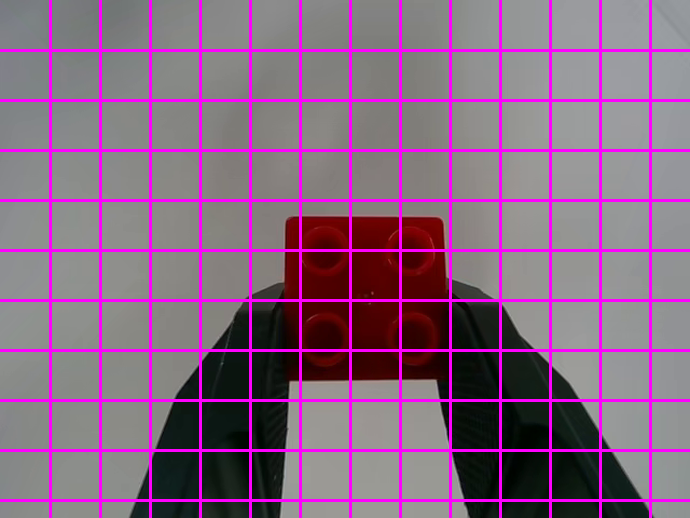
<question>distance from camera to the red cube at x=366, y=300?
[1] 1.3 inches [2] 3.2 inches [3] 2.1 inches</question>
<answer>[2]</answer>
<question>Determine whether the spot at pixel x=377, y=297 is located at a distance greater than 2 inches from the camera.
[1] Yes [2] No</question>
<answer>[1]</answer>
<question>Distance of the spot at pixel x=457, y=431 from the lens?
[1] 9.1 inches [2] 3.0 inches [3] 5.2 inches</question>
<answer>[2]</answer>
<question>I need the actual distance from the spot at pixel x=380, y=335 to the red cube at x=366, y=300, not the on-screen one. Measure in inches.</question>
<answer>0.3 inches</answer>
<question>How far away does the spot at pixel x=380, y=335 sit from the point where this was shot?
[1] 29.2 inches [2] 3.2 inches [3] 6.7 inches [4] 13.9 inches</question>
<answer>[2]</answer>
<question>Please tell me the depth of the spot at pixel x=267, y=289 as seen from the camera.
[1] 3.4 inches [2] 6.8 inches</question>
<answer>[1]</answer>
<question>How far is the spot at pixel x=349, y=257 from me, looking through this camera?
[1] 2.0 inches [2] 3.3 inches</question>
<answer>[2]</answer>
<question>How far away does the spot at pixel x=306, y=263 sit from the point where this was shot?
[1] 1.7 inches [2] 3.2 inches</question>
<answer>[2]</answer>
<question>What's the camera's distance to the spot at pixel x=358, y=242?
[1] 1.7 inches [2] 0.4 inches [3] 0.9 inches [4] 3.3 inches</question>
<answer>[4]</answer>
